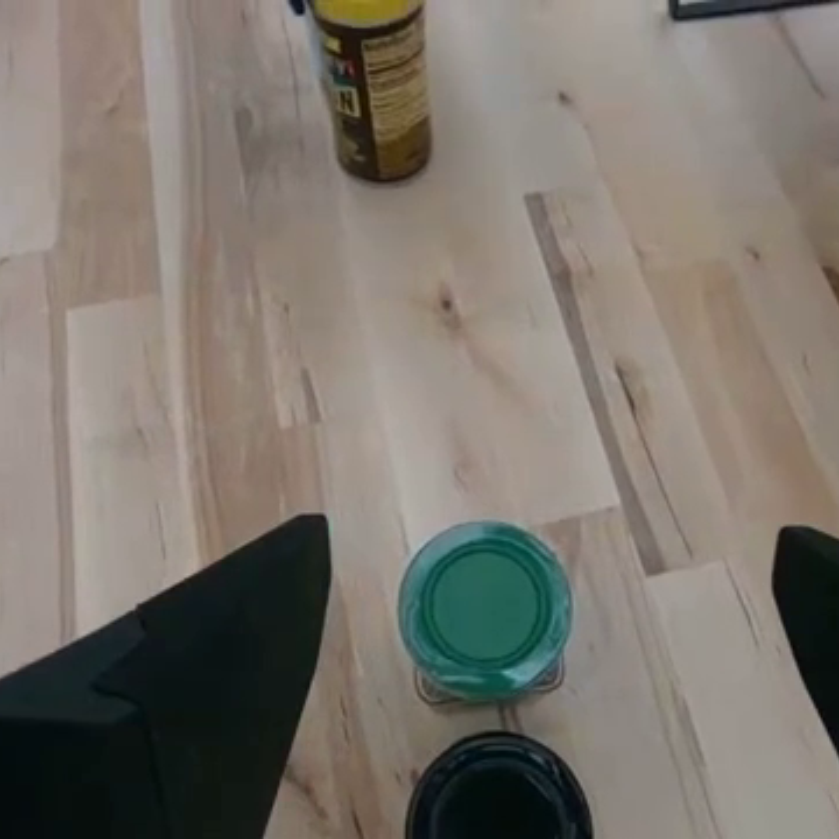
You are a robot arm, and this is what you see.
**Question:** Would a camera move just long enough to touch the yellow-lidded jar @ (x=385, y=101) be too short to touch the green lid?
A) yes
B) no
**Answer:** B) no

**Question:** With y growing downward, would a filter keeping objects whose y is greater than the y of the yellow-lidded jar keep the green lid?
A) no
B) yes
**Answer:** B) yes

